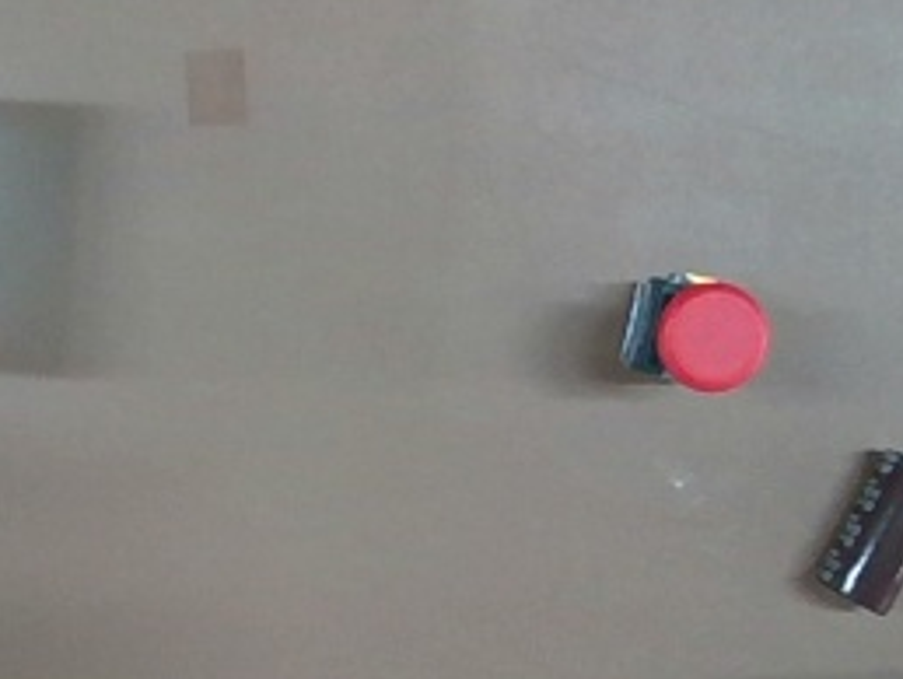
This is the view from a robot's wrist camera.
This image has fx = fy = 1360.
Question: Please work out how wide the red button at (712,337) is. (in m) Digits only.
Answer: 0.039

